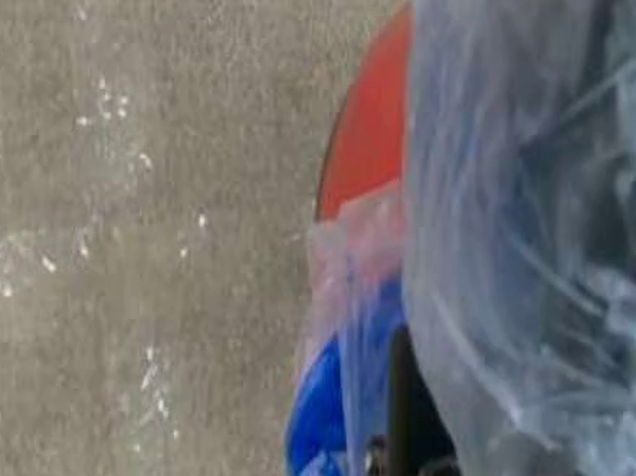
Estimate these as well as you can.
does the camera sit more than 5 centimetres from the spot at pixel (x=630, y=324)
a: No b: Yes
b

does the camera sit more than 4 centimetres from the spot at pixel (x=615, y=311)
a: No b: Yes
b

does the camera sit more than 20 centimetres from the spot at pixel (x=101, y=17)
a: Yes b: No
a

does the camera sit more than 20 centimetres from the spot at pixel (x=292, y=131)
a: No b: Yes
b

